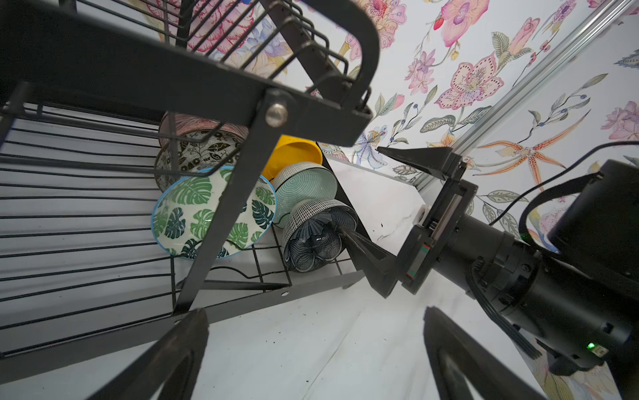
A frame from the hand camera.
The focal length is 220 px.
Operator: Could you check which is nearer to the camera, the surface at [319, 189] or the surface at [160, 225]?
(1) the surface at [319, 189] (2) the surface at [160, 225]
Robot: (2)
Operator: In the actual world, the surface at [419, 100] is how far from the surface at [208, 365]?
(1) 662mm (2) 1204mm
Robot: (1)
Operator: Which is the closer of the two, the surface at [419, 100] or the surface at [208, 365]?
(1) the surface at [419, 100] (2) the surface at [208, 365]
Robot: (2)
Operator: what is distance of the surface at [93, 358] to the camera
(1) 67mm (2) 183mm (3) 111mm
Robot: (2)
